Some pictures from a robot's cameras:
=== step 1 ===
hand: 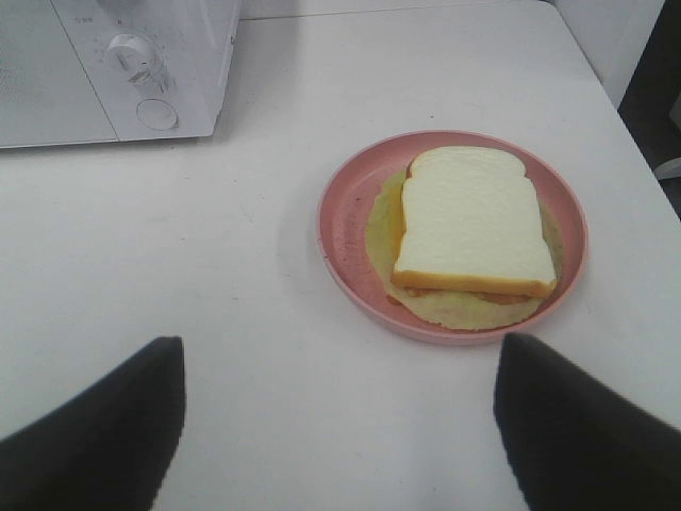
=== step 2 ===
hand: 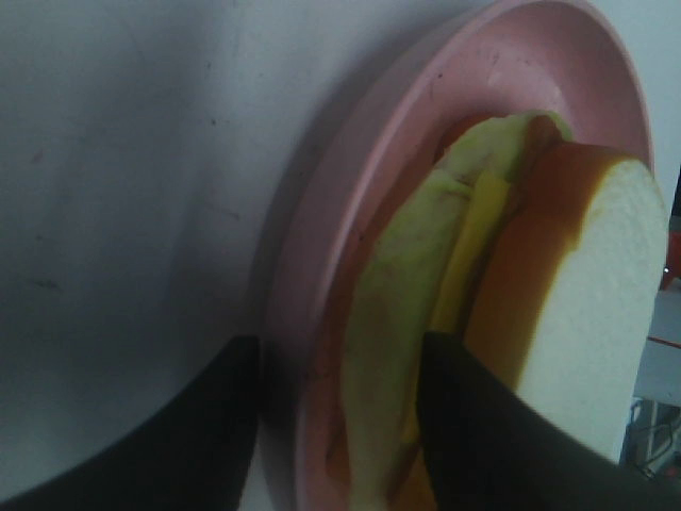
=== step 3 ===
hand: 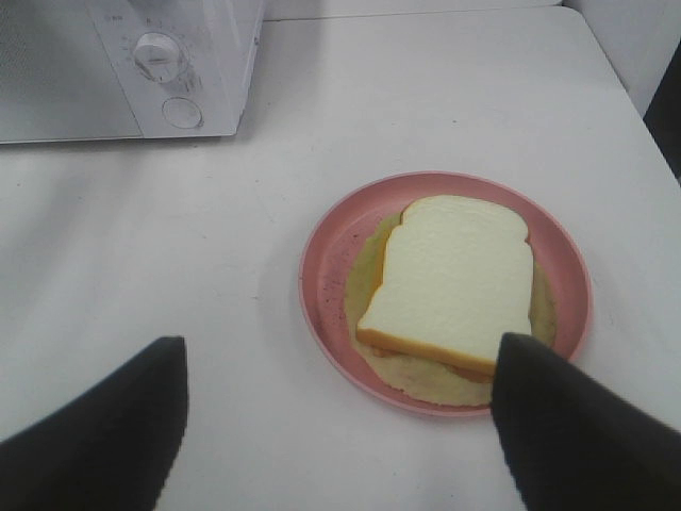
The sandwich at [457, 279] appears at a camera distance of 35.7 centimeters.
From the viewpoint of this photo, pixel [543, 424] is 9.7 centimeters away.
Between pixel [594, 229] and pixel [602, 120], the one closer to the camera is pixel [594, 229].
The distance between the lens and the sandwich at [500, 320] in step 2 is 14.3 centimeters.
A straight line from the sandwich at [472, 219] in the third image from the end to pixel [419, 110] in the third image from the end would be 20.3 centimeters long.
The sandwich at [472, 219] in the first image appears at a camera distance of 38.8 centimeters.
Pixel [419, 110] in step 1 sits 55.2 centimeters from the camera.
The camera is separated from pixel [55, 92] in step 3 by 48.6 centimeters.
